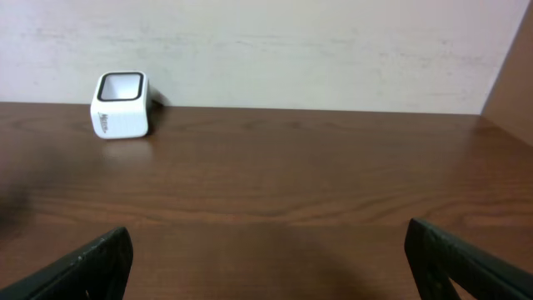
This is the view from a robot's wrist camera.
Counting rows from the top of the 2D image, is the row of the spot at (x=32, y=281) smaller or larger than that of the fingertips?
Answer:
larger
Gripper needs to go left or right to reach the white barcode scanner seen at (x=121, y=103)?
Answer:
left
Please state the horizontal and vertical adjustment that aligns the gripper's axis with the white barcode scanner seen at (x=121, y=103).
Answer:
242 mm to the left, then 47 mm down
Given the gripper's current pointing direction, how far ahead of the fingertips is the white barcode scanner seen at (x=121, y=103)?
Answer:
368 mm
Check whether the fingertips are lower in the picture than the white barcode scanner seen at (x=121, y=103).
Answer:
yes
